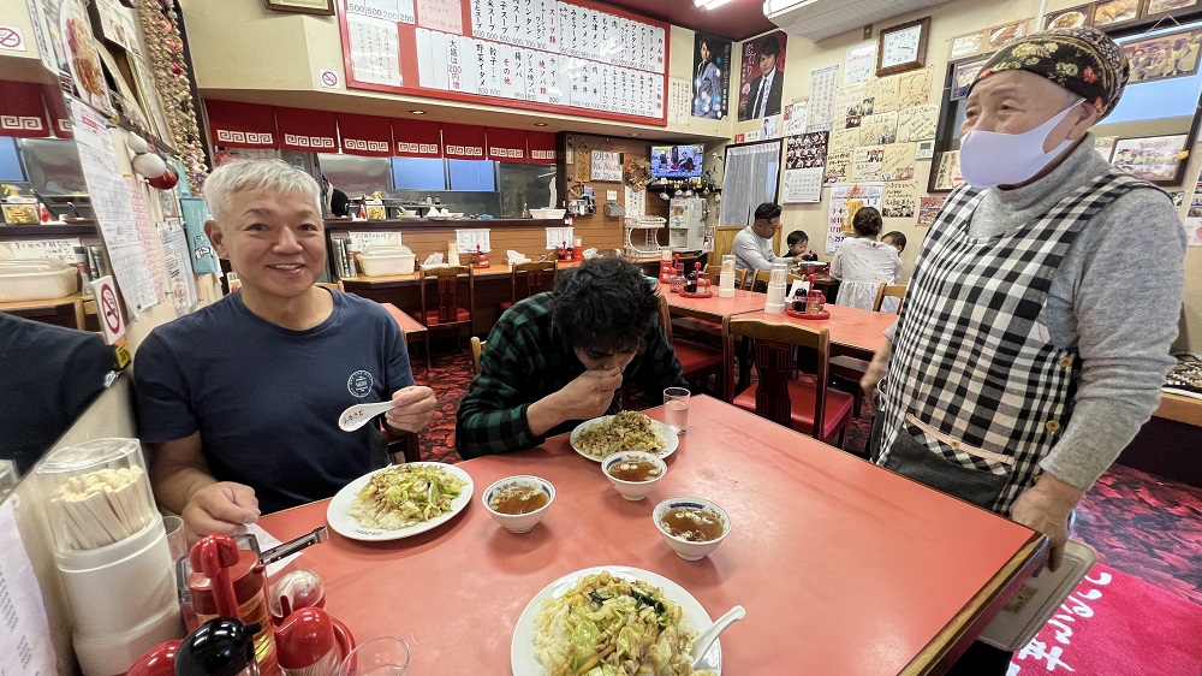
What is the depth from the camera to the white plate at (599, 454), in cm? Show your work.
Edge pixels: (569, 439), (678, 434)
Actual span across the view ~ 32.9 cm
Apparent span = sqrt((678 - 569)**2 + (439 - 434)**2) = 109 px
Focal length ~ 480 px
Depth = focal length * actual span / apparent span = 480 * 32.9 / 109 = 144.9 cm
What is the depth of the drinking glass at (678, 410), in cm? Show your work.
Edge pixels: (679, 387), (678, 433)
Actual span across the view ~ 14.4 cm
Apparent span = sqrt((679 - 678)**2 + (433 - 387)**2) = 46 px
Depth = focal length * actual span / apparent span = 480 * 14.4 / 46 = 150.3 cm
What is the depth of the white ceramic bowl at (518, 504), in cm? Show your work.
Edge pixels: (482, 498), (554, 498)
Actual span across the view ~ 15.3 cm
Apparent span = 554 - 482 = 72 px
Depth = focal length * actual span / apparent span = 480 * 15.3 / 72 = 102.0 cm
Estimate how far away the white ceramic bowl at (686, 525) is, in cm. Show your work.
Edge pixels: (653, 523), (731, 523)
Actual span across the view ~ 15.1 cm
Apparent span = 731 - 653 = 78 px
Depth = focal length * actual span / apparent span = 480 * 15.1 / 78 = 92.9 cm
